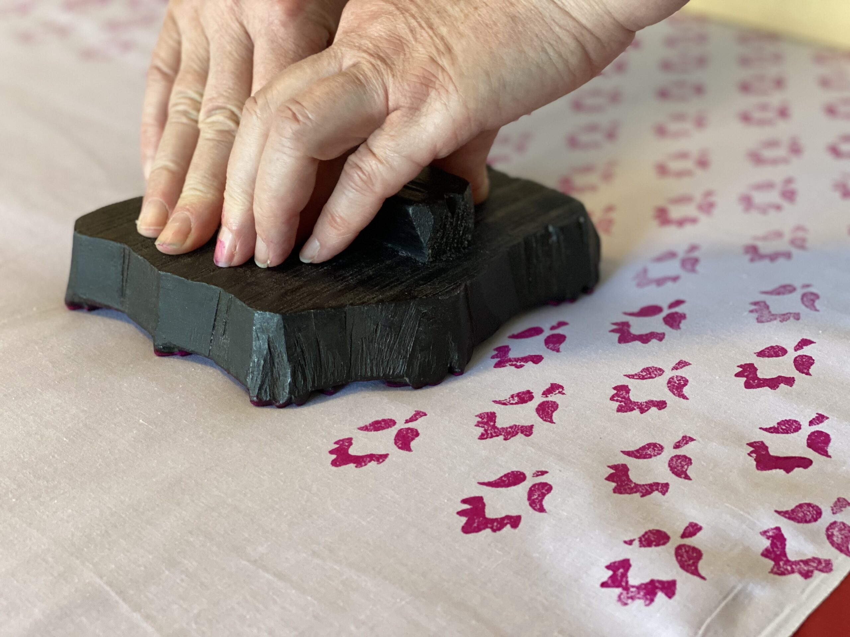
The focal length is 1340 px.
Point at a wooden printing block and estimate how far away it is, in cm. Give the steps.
Position in the image: (354, 292)
Opposite edges: (70, 305), (597, 262)
Span in the image = √((597 − 70)² + (305 − 262)²) = 529 px
Real span ≈ 21.0 cm
Depth = focal length × real span / span in the image = 1340 × 21.0 / 529 = 53.2 cm
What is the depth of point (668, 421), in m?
0.498
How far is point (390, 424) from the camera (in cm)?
50.1
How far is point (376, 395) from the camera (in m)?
0.518
